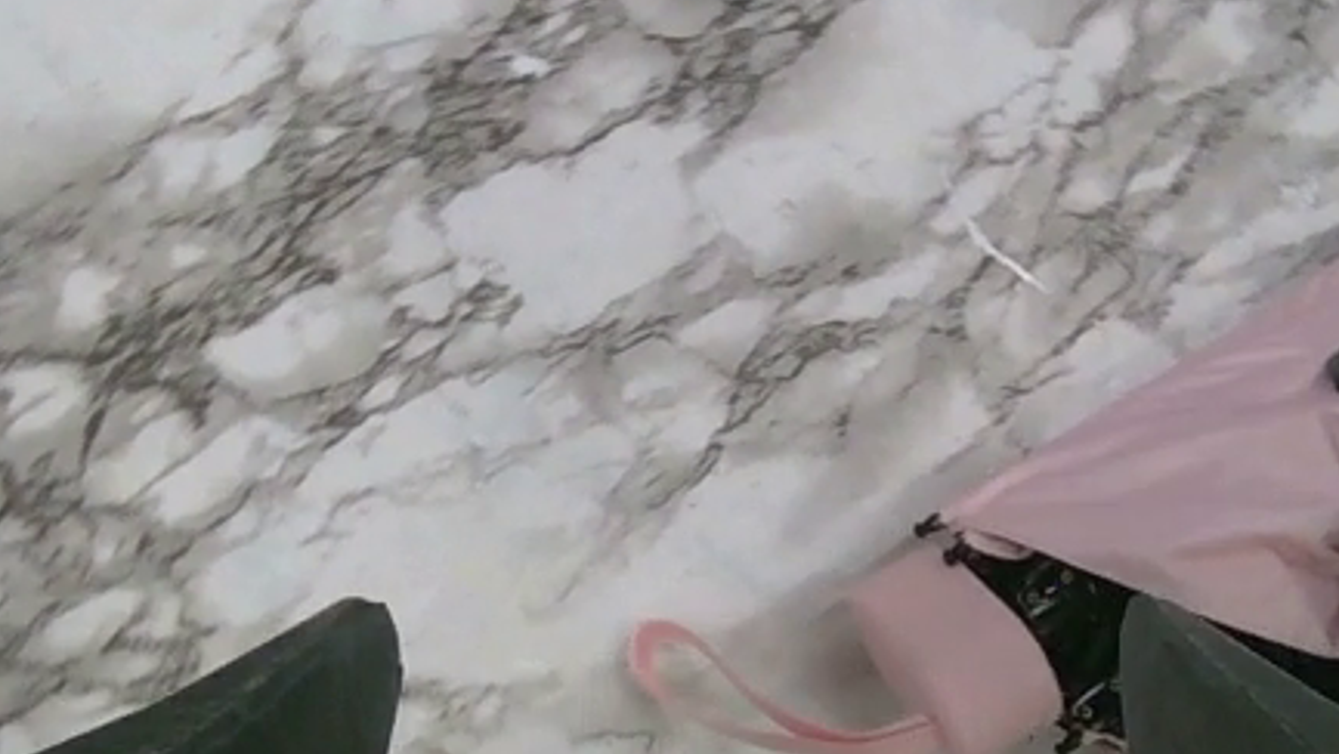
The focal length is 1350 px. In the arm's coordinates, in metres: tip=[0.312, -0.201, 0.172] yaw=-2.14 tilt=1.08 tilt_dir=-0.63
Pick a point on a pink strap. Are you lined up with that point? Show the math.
Pink strap: pixel (901, 740)
Spot straight below the gripper: (702, 683)
Error right in the image ≈ 0.038 m
Error up in the image ≈ -0.013 m
Image right, in the arm's axes = (cos(yaw), sin(yaw)) = (cos(-2.14), sin(-2.14)) = (-0.539, -0.842)
Image up, in the arm's axes = (-sin(yaw), cos(yaw)) = (0.842, -0.539)
Move = error right × image right + error up × image up = 0.038 × (-0.539, -0.842) + (-0.013) × (0.842, -0.539) = (-0.031, -0.025) m
Target = tip + move = (0.312, -0.201) + (-0.031, -0.025) = (0.281, -0.226) m
Length of the move = √((-0.031)² + (-0.025)²) = 0.040 m
Lined up (within 0.02 m)? 0.040 ≥ 0.02, so no
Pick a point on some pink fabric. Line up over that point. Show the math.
Pink fabric: pixel (1213, 492)
Spot straight below the gripper: (702, 683)
Error right in the image ≈ 0.101 m
Error up in the image ≈ 0.036 m
Image right, in the arm's axes = (cos(yaw), sin(yaw)) = (cos(-2.14), sin(-2.14)) = (-0.539, -0.842)
Image up, in the arm's axes = (-sin(yaw), cos(yaw)) = (0.842, -0.539)
Move = error right × image right + error up × image up = 0.101 × (-0.539, -0.842) + 0.036 × (0.842, -0.539) = (-0.024, -0.104) m
Target = tip + move = (0.312, -0.201) + (-0.024, -0.104) = (0.288, -0.305) m
Length of the move = √((-0.024)² + (-0.104)²) = 0.107 m
Lined up before moving (within 0.02 m)? 0.107 ≥ 0.02, so no
